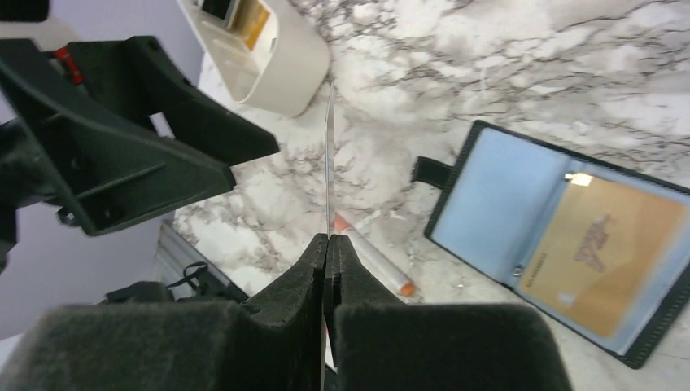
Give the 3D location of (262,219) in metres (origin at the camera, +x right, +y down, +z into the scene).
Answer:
(-0.113, 0.029, 0.469)

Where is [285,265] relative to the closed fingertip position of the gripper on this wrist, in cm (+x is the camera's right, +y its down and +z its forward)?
(-6.9, 6.4, 28.1)

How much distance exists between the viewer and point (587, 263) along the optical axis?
212 millimetres

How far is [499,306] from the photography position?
3.4cm

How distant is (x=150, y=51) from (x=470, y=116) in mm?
237

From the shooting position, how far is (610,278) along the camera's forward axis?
0.204m

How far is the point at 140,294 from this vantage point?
42.0 cm

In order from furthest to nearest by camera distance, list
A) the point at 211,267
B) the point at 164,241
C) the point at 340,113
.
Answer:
the point at 164,241 > the point at 211,267 > the point at 340,113

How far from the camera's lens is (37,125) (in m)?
0.167

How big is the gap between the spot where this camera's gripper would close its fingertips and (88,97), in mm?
143

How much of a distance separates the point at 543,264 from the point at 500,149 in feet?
0.275

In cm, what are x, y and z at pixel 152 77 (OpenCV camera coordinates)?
(-13.0, -8.0, 23.4)

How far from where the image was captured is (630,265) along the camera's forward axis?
198 millimetres

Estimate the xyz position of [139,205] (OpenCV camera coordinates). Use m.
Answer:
(-0.113, 0.004, 0.190)

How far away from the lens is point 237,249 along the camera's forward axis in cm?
50.9

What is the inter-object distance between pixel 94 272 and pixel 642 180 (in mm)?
787

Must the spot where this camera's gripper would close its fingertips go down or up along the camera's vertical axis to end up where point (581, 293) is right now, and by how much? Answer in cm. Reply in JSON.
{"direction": "down", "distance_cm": 4.0}

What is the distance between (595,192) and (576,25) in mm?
115

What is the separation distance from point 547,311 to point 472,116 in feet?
0.499

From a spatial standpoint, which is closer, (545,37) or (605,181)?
(605,181)

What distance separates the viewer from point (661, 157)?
0.202 metres

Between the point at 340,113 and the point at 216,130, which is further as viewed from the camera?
the point at 340,113

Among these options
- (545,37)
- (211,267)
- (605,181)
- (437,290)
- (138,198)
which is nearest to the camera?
(138,198)

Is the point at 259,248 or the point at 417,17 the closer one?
the point at 417,17

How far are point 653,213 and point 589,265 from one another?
0.044 meters

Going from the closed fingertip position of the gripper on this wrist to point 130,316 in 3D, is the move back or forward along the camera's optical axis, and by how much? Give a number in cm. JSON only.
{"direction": "back", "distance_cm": 11.6}

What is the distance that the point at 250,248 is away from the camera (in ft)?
1.591
